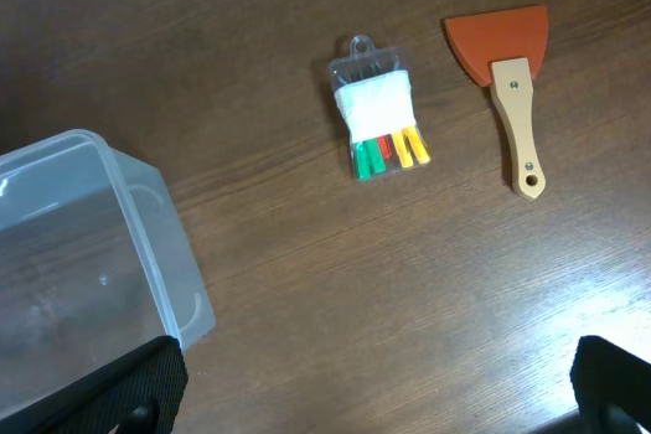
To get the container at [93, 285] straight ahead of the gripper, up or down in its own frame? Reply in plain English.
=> To aim directly at the container at [93, 285], the end effector must shift, in its own frame, down.
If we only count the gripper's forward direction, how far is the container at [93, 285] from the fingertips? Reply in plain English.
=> Moving straight along its axis, the tool tip reaches the level of the container at [93, 285] after 239 millimetres.
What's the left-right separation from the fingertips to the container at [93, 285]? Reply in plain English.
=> Taken left-right from the claw, the container at [93, 285] is located 264 millimetres to the left.
